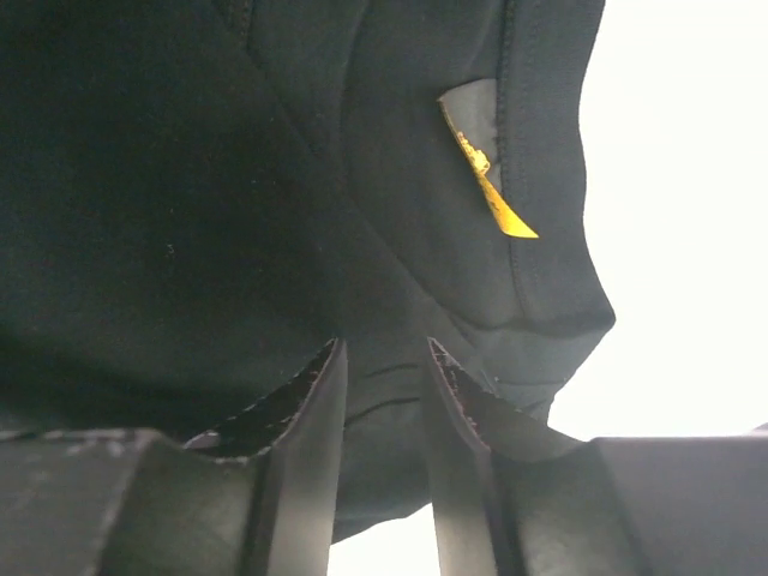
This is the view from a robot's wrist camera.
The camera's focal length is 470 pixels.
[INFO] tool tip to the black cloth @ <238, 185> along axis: 22 millimetres
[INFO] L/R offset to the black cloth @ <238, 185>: 38 millimetres left
